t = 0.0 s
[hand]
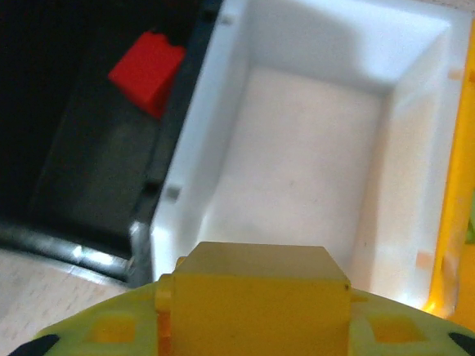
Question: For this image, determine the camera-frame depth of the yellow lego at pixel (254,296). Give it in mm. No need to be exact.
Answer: 63 mm

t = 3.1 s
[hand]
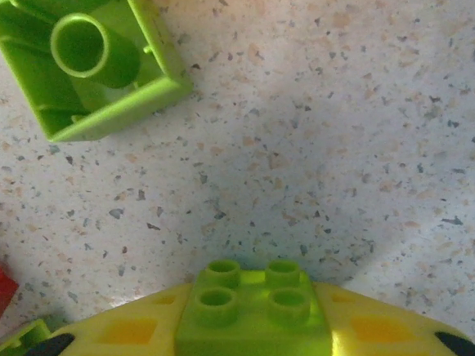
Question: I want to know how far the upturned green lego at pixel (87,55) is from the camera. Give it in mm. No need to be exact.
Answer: 78 mm

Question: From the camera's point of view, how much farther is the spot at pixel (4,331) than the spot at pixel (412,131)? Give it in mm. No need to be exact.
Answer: 24 mm

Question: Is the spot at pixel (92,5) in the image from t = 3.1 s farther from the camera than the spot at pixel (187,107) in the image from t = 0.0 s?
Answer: no

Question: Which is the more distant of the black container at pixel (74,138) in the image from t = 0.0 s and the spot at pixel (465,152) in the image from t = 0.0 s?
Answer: the black container at pixel (74,138) in the image from t = 0.0 s

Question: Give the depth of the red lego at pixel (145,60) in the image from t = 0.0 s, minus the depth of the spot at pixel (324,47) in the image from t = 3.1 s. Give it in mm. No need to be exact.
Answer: 119 mm

